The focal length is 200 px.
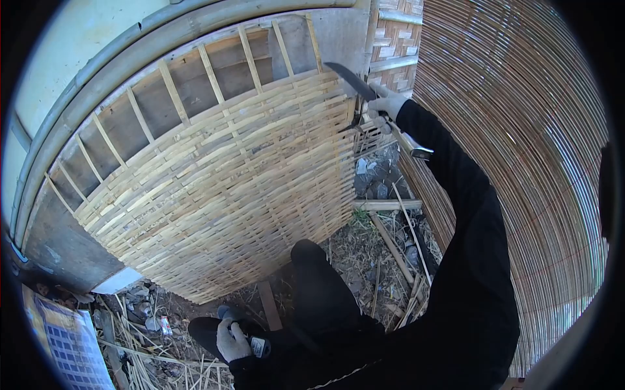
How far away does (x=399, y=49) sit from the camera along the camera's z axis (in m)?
0.731

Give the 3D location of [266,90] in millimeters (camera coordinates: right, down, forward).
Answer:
(-113, -266, 466)

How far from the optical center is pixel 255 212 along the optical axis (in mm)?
661

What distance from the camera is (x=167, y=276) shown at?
1.982 ft

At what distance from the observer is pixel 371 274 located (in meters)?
0.959

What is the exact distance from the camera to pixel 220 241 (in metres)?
0.654

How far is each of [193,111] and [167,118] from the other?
0.255 feet

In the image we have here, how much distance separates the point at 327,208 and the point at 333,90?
0.506 metres

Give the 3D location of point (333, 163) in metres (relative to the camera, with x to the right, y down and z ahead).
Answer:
(0.088, -0.107, 0.747)

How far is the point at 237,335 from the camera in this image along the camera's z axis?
1.306ft

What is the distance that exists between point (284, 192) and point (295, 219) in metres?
0.160

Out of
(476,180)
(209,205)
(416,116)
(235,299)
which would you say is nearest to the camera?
(476,180)

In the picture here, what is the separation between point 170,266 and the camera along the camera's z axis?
0.587 m

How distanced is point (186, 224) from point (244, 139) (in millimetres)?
323

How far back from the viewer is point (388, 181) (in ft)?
3.806

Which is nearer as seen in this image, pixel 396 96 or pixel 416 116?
pixel 416 116

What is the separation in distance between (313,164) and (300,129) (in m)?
0.147

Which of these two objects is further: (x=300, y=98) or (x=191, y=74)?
(x=300, y=98)

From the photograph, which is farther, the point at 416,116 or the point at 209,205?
the point at 209,205

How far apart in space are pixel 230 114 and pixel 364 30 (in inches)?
21.17

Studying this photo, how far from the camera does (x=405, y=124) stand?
0.334 m

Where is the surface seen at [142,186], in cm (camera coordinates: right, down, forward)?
(-44.7, -1.4, 39.7)

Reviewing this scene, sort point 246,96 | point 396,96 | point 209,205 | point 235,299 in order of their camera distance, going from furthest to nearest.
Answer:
point 235,299 > point 209,205 > point 246,96 > point 396,96
